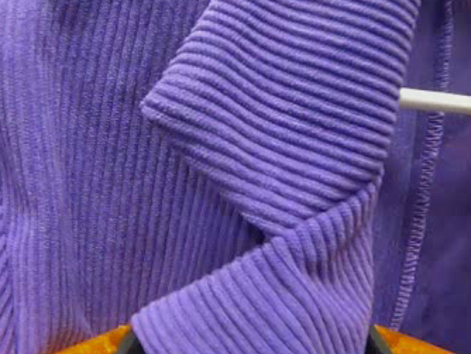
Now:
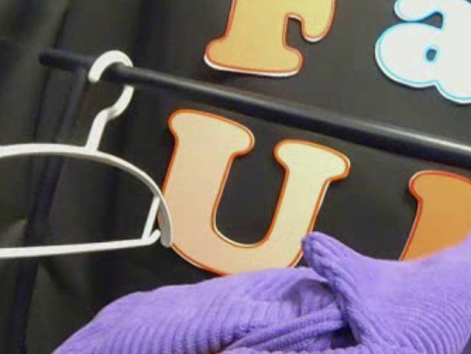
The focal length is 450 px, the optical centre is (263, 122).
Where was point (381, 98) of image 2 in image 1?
out of view
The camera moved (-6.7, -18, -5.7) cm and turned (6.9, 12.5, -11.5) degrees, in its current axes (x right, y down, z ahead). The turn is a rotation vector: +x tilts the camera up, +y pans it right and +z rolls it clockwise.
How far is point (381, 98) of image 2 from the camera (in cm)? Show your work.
Match in image 1: out of view, so can't triangulate
Estimated depth: about 77.6 cm
